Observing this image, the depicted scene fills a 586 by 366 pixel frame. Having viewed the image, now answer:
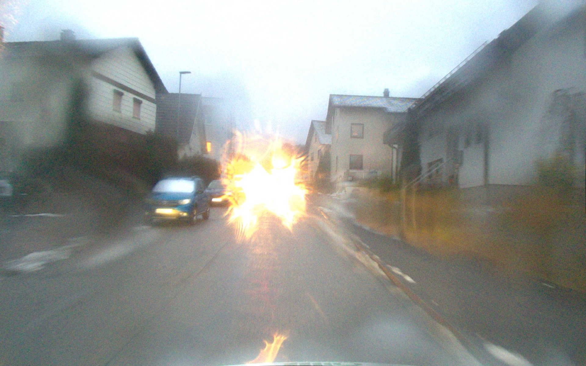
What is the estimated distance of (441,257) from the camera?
30.8 feet

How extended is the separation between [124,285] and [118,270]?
4.10ft

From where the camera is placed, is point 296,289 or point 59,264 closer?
point 296,289

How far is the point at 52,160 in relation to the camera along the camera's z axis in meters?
17.4

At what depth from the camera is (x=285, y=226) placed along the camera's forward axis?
16723 mm

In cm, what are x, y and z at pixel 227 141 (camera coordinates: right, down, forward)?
(-891, -467, 6276)

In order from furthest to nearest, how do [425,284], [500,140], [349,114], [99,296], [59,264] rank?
1. [349,114]
2. [500,140]
3. [59,264]
4. [425,284]
5. [99,296]

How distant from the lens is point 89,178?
19058 millimetres

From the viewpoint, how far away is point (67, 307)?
5.88 metres

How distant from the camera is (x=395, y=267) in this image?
832 cm

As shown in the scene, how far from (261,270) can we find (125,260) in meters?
2.68

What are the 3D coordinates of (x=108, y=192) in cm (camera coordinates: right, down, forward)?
(-964, 61, 2509)

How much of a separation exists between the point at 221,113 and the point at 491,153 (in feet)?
141

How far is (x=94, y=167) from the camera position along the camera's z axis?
761 inches

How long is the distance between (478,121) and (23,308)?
1352 centimetres

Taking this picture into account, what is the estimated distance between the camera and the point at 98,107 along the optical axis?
86.3 ft

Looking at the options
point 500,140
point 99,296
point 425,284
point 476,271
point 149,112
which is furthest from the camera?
point 149,112

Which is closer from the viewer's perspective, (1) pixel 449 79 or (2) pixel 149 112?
(1) pixel 449 79

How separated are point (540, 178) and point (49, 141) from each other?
16104 mm

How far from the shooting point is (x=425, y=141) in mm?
21272

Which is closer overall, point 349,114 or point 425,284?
point 425,284

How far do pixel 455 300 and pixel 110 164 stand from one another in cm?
2456

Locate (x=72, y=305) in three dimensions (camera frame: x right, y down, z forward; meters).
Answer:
(-2.71, 1.44, 5.94)
